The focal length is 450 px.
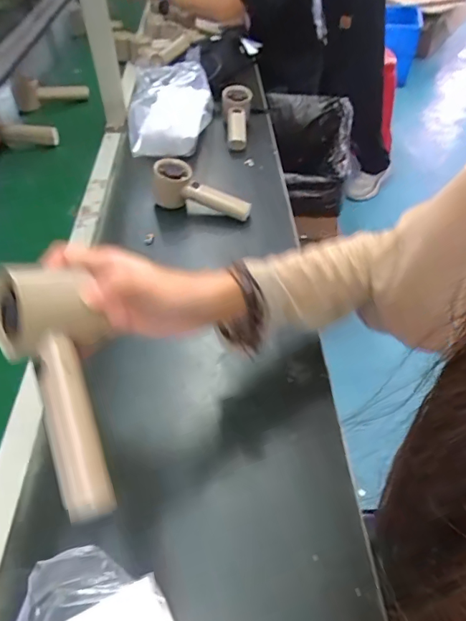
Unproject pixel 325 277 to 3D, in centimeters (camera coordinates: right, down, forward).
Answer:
(8.8, -3.2, 43.3)

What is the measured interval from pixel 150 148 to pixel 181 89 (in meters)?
0.161

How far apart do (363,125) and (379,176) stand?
288 millimetres

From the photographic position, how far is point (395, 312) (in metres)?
0.402

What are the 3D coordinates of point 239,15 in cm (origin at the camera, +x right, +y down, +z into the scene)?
(2.0, -88.4, 135.2)

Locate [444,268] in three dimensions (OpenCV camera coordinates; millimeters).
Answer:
(154, -31, 328)

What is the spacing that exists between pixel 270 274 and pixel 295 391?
16.6 centimetres

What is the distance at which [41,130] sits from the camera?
80.5 centimetres

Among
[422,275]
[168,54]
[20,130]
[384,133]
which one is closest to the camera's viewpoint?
[422,275]

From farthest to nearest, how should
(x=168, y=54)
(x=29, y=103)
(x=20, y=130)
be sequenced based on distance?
1. (x=168, y=54)
2. (x=29, y=103)
3. (x=20, y=130)

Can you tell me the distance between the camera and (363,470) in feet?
1.357

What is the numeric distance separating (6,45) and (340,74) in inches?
41.44

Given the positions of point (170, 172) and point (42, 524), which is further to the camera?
point (170, 172)

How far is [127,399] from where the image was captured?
466mm

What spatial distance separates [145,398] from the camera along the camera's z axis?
474 millimetres

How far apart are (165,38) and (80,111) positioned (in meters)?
0.328

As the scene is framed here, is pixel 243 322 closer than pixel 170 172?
Yes

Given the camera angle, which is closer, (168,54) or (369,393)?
(369,393)

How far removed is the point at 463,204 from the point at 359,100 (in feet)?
5.339

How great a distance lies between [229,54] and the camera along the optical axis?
3.646 feet

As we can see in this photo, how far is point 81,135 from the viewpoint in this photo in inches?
42.97

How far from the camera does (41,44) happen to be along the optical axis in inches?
52.40

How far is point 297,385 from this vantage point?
512 millimetres
